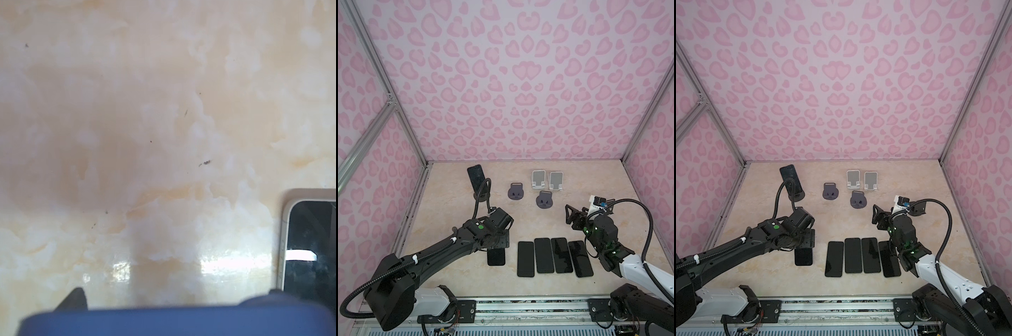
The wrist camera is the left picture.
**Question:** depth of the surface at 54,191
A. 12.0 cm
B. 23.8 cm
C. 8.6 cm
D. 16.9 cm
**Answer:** D.

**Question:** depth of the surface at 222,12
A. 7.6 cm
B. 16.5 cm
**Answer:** B.

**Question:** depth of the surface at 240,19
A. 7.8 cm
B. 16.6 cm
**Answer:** B.

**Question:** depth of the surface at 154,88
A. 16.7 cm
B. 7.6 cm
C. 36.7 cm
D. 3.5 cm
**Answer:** A.

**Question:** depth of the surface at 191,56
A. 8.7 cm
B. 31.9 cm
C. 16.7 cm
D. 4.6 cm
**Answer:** C.

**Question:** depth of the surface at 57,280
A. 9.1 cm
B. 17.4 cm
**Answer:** B.

